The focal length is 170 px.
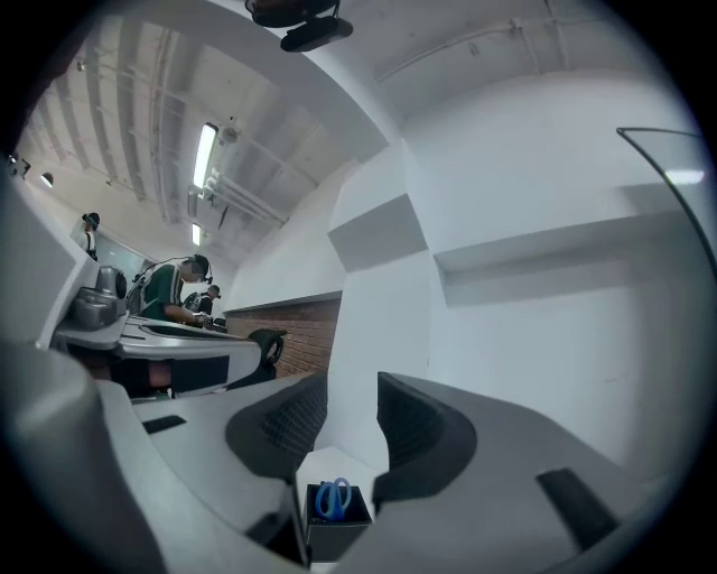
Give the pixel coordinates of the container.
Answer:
(335, 527)

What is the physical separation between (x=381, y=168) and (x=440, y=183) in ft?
0.908

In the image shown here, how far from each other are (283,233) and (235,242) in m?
2.461

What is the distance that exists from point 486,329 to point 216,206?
11.546 ft

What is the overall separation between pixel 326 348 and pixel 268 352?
16.90 inches

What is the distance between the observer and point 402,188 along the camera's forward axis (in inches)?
20.16

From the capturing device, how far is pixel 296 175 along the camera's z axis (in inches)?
75.16

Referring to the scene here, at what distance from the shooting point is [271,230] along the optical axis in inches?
114.32

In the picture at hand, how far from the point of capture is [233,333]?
2764mm

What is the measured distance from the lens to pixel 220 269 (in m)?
4.221

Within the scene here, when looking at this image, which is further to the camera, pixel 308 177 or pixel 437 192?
pixel 308 177

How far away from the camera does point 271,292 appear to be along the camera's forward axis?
5.185 ft

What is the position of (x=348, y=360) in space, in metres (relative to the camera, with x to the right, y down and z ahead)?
(-0.033, 0.263, 0.589)

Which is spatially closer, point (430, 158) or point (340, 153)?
point (430, 158)

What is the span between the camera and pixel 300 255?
142.0cm

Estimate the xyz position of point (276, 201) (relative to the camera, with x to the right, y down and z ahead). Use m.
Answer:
(-1.292, -1.377, 2.346)

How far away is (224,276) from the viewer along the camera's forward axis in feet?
14.138

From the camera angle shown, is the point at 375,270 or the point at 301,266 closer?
the point at 375,270
